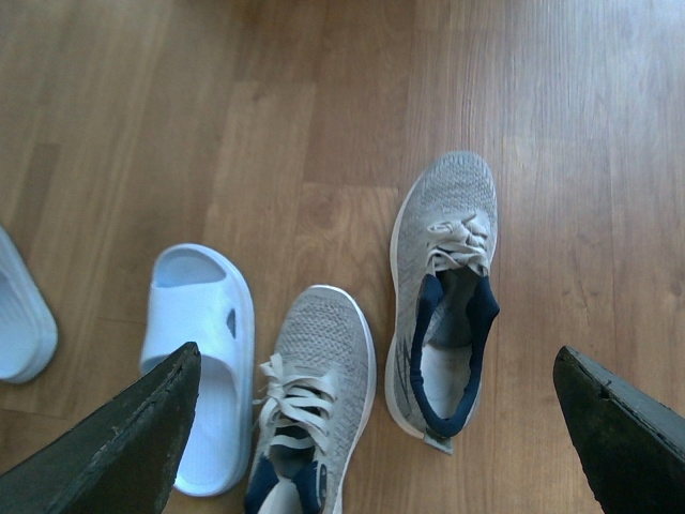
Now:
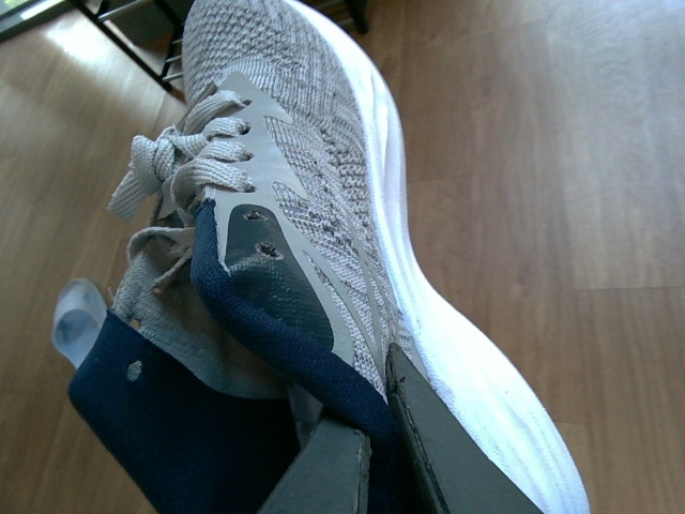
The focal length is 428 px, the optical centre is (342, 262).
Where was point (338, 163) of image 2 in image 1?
moved
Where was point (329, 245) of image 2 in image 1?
moved
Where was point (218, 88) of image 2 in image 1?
moved
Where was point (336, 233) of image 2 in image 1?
moved
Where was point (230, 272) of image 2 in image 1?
moved
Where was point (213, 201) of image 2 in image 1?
moved
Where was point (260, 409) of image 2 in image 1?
moved
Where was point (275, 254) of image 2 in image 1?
moved
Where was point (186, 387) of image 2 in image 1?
moved
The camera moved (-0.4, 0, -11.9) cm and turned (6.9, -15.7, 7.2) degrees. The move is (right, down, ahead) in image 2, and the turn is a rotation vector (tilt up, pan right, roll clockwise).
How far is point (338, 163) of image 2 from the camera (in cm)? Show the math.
In image 1: it moved, so can't triangulate
Depth by eye ≈ 13.5 cm
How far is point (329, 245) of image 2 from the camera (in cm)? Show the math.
In image 1: it moved, so can't triangulate
Depth by eye ≈ 9.9 cm
